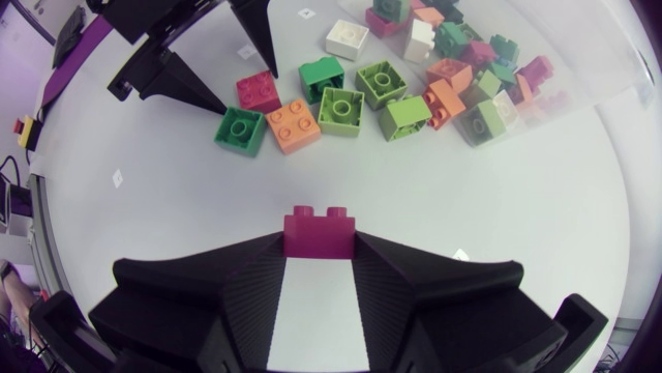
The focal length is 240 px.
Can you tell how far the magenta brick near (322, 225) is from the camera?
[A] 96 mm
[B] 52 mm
[A] 96 mm
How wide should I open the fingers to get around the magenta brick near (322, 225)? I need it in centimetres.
1.8 cm
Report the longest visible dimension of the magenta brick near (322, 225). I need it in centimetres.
3.0 cm
